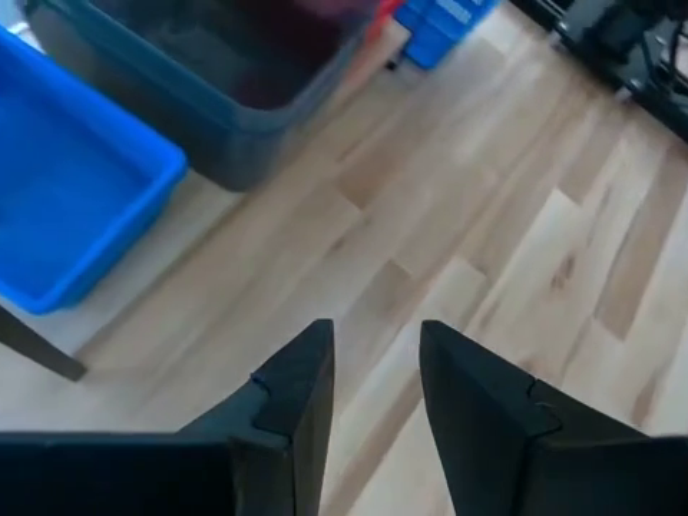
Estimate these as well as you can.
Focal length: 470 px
Along the camera's viewing axis, the surface at x=135, y=330 is 32.4 cm out.
Along the camera's viewing axis, the surface at x=75, y=389 is 30.1 cm out.
Along the camera's viewing axis, the surface at x=337, y=234 is 39.5 cm out.
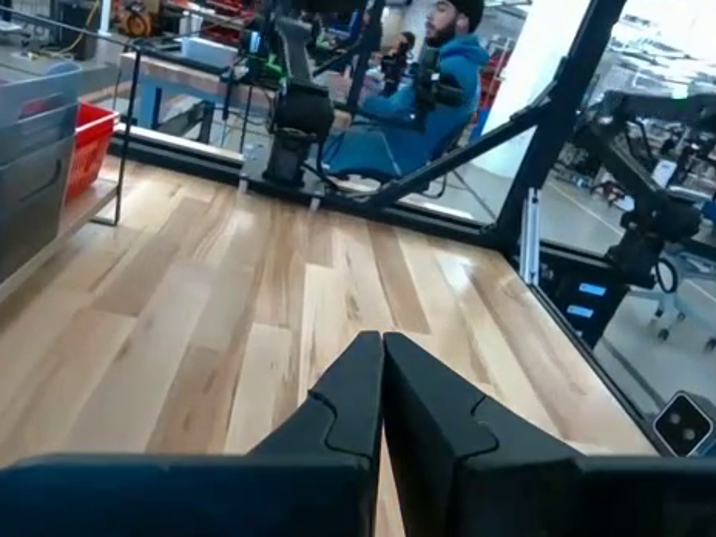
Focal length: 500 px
Along the camera's viewing axis, the surface at x=337, y=298 is 51.6 cm out.
Along the camera's viewing axis, the surface at x=11, y=287 is 31.8 cm out.
Along the camera's viewing axis, the surface at x=668, y=360 is 292.8 cm out.
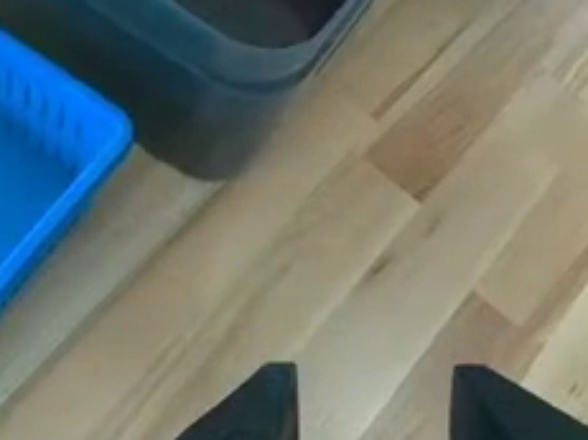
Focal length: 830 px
Along the camera's viewing axis, the surface at x=322, y=95 is 42.4 cm out.
Along the camera's viewing axis, the surface at x=75, y=413 is 33.4 cm out.
Along the camera's viewing axis, the surface at x=189, y=72 is 26.4 cm out.
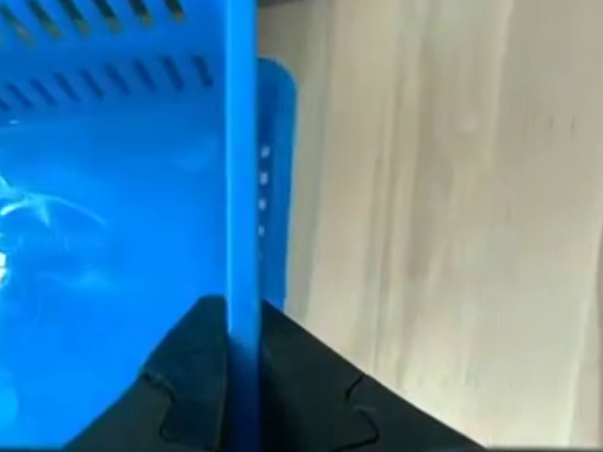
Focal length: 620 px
Along the camera's viewing axis, the surface at x=88, y=169 is 16.9 cm out.
Along the camera's viewing axis, the surface at x=394, y=320 is 26.5 cm out.
Along the camera's viewing axis, the surface at x=105, y=73 is 16.1 cm out.
